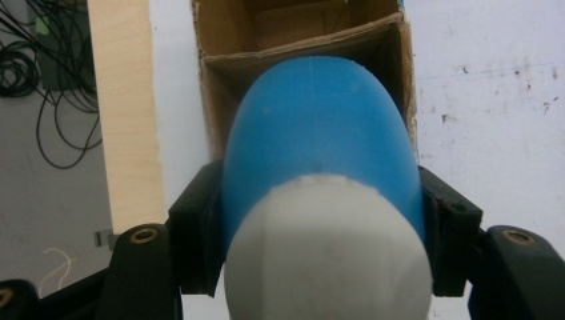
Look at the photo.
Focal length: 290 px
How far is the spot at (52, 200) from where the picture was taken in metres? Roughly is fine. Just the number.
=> 1.14
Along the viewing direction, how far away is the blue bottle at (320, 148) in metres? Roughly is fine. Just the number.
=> 0.07
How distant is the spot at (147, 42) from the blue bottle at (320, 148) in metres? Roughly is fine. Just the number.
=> 0.34
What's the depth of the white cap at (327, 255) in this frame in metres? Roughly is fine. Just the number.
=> 0.05
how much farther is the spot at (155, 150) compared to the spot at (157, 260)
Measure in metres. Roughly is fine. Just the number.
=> 0.29
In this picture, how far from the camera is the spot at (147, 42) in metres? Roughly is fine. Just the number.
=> 0.34
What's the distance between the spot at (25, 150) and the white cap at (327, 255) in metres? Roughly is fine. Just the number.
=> 1.50
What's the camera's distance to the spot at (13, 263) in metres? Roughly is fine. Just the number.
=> 1.19
